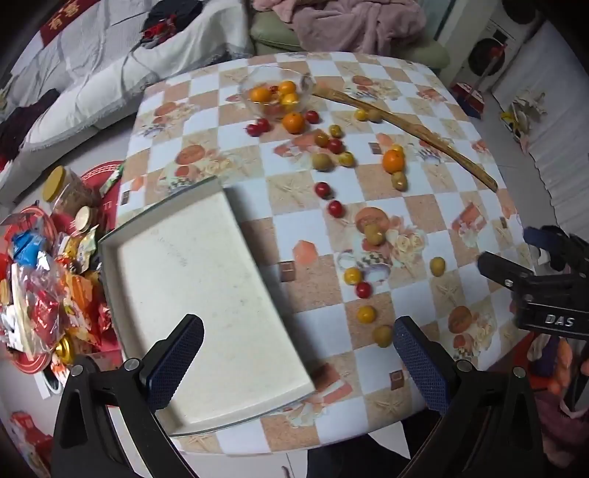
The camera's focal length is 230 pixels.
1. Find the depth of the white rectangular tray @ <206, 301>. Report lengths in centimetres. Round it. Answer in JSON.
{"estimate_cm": 26}
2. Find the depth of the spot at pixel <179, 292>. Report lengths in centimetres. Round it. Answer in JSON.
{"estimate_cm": 26}
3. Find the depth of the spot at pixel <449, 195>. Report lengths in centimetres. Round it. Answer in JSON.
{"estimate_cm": 32}
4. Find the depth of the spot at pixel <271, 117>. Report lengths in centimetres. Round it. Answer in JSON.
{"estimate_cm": 33}
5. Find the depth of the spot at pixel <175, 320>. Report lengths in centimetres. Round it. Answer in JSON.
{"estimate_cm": 25}
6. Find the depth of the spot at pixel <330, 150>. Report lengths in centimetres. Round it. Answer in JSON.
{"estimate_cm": 32}
